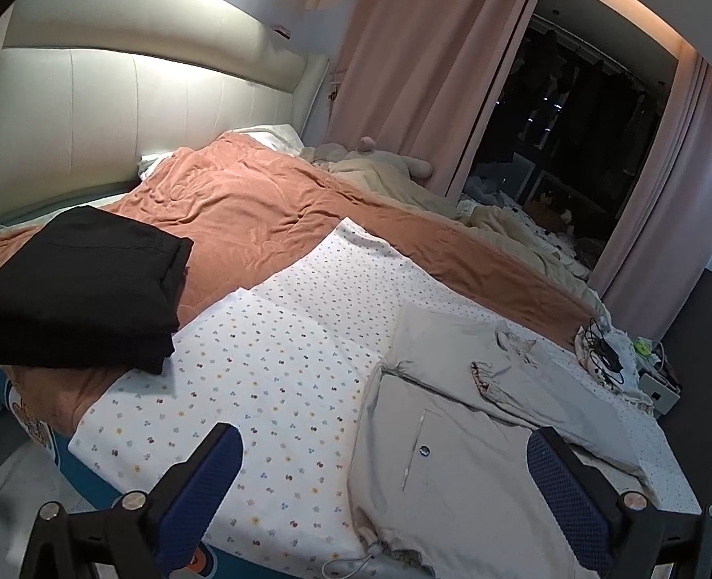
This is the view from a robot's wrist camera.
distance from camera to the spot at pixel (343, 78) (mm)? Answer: From where the picture was taken, the spot at pixel (343, 78) is about 1579 millimetres away.
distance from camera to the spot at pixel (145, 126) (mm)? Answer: From where the picture was taken, the spot at pixel (145, 126) is about 772 millimetres away.
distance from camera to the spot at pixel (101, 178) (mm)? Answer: From where the picture was taken, the spot at pixel (101, 178) is about 710 millimetres away.
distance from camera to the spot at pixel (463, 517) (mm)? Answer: From where the picture was taken, the spot at pixel (463, 517) is about 312 millimetres away.
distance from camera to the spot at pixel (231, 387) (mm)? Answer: From where the picture was taken, the spot at pixel (231, 387) is about 390 millimetres away.
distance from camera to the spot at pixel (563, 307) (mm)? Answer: From where the picture was taken, the spot at pixel (563, 307) is about 1018 millimetres away.
